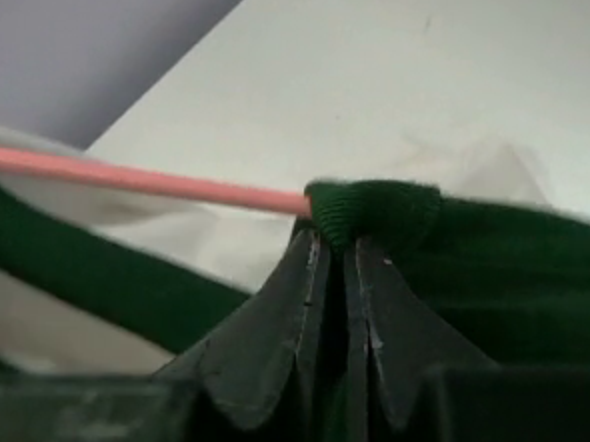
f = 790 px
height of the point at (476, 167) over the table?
0.0 centimeters
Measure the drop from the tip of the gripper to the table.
40.1 centimeters
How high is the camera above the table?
52.9 centimeters
